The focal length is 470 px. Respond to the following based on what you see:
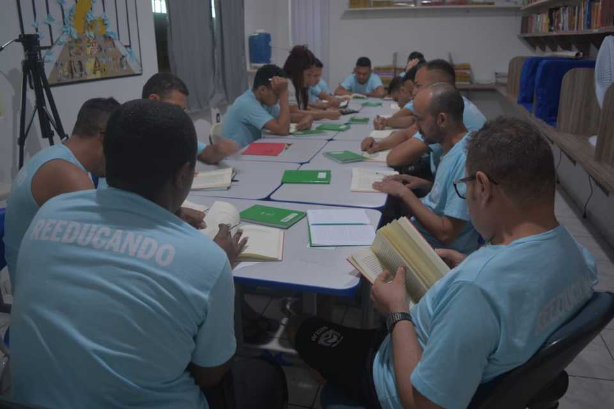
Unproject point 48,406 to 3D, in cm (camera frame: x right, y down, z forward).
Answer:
(-43, 34, 79)

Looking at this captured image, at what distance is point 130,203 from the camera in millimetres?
849

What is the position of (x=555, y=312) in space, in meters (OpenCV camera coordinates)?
(0.45, 0.19, 0.85)

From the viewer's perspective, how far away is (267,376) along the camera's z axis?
120 centimetres

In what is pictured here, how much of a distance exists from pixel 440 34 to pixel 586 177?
351 centimetres

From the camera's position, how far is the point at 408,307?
3.68ft

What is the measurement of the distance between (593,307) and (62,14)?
3.32 m

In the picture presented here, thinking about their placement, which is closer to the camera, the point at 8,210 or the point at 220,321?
the point at 220,321

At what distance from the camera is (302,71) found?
14.6 feet

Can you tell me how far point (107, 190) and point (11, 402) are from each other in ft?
1.22

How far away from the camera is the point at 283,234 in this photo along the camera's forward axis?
1.60 metres

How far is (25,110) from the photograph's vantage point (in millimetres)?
2654

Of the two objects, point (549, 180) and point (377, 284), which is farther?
point (377, 284)

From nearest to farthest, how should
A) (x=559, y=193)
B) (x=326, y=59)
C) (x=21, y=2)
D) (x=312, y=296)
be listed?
(x=312, y=296) < (x=21, y=2) < (x=559, y=193) < (x=326, y=59)

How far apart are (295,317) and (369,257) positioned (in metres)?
0.35

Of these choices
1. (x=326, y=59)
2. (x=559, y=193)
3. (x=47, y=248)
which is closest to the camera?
(x=47, y=248)

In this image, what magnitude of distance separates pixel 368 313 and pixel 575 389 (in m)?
0.91

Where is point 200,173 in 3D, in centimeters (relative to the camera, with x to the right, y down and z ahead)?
(-53, -16, 236)

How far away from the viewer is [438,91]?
190cm

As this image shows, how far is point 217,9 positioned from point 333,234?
14.3 feet

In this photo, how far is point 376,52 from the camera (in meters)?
6.76

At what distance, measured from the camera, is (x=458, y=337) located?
0.81 m

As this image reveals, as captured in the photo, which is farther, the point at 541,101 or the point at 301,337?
the point at 541,101
